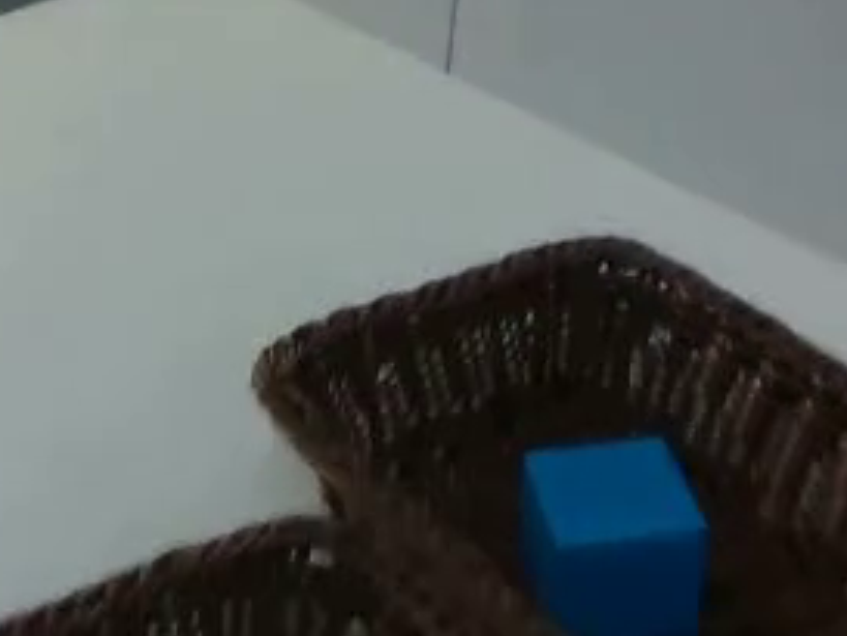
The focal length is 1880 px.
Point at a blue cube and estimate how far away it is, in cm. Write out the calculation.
Location: (618, 541)
Endpoints: (522, 542), (705, 542)
Apparent size = 705 - 522 = 183 px
Actual size ~ 6.0 cm
Depth = focal length * actual size / apparent size = 1880 * 6.0 / 183 = 61.6 cm
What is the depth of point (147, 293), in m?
0.86
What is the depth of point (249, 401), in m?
0.79
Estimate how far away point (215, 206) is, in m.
0.92
